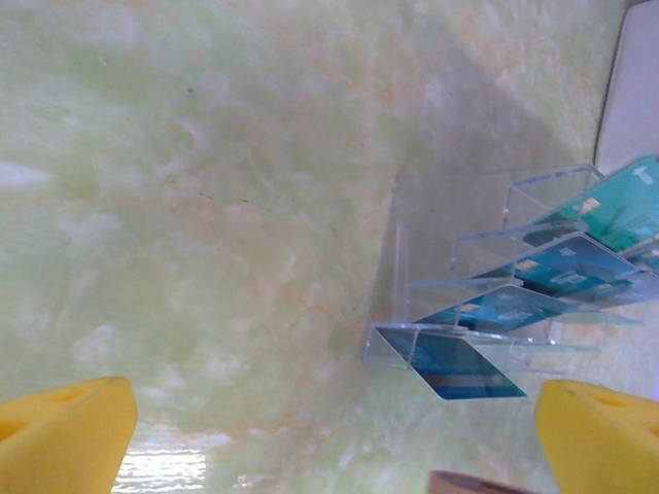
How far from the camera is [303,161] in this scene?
0.19m

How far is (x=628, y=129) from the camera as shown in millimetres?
385

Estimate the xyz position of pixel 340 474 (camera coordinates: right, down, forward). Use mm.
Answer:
(6, 122, 215)

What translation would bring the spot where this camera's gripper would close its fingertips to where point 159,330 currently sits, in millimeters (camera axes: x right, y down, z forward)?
(-65, 2, 57)

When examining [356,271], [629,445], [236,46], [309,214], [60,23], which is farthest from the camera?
[356,271]

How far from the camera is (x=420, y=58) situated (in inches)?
9.24

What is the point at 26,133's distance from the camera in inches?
4.86

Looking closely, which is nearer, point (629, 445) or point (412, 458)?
point (629, 445)

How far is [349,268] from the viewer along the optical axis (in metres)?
0.21

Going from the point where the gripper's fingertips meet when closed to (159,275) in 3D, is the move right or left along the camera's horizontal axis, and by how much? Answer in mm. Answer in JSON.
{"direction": "left", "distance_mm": 65}

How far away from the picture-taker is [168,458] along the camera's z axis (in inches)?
6.18

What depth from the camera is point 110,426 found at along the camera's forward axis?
0.09 meters

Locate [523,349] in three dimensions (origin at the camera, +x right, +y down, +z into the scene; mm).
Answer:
(161, 86, 335)

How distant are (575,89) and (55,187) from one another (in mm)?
414

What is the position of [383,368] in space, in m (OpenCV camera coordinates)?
(0.031, 0.070, 0.231)

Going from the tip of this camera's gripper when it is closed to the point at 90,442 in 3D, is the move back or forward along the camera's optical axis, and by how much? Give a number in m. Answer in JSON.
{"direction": "back", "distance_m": 0.017}

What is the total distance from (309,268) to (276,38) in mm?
104

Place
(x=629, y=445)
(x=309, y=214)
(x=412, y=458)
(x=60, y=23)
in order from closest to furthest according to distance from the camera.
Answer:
1. (x=629, y=445)
2. (x=60, y=23)
3. (x=309, y=214)
4. (x=412, y=458)

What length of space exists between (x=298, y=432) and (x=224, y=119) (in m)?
0.15

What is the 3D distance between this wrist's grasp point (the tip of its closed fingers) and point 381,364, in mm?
142

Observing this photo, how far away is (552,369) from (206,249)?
0.35 metres

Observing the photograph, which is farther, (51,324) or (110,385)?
(51,324)

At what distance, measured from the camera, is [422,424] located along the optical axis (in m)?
0.26

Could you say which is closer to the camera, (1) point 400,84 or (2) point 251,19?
(2) point 251,19

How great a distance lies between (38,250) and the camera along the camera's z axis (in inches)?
5.02

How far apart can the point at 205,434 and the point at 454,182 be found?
0.665 feet

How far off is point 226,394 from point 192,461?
29mm
